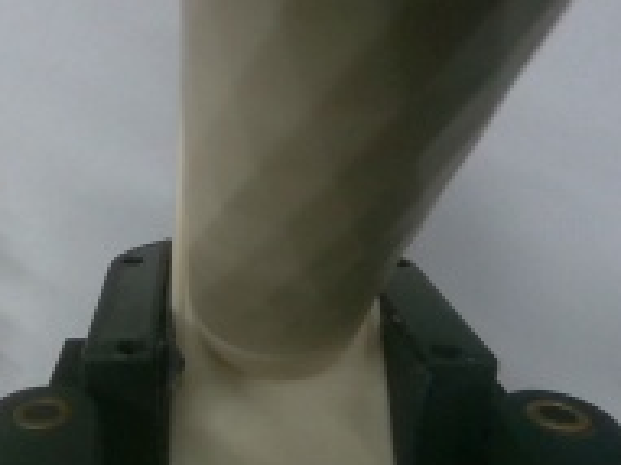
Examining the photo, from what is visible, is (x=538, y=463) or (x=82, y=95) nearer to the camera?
(x=538, y=463)

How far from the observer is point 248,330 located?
80 mm

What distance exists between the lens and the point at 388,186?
2.31 inches

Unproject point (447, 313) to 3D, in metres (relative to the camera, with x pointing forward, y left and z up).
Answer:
(0.091, -0.016, -0.010)

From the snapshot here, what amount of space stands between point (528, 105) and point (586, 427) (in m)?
0.158

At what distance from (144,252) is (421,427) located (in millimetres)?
52

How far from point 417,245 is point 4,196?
0.383ft

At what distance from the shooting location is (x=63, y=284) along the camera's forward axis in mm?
184

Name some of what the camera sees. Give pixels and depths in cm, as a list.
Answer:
- brush handle [313, 170]: 5.6 cm

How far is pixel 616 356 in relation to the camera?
0.618 feet

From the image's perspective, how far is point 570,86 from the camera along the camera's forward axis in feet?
0.735

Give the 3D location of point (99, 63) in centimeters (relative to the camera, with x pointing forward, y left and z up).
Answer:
(21.6, 6.6, 5.3)

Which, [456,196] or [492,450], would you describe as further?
[456,196]

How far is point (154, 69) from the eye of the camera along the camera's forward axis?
217mm

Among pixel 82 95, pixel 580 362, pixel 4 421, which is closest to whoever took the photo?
pixel 4 421

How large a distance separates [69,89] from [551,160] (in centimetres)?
14.2

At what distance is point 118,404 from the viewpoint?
0.251 ft

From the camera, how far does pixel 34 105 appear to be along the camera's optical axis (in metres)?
0.208
